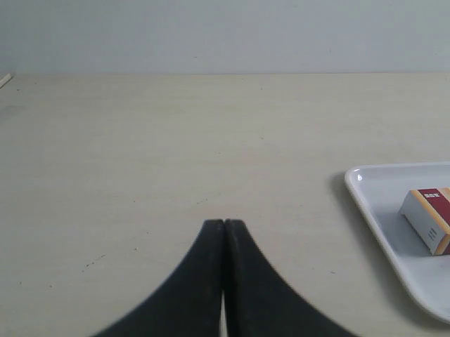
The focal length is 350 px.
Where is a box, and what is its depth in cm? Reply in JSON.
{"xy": [425, 207], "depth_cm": 32.3}
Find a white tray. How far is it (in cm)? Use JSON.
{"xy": [378, 187], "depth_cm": 40.0}
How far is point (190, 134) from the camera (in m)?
0.492
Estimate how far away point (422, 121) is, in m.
0.528
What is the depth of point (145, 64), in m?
0.654
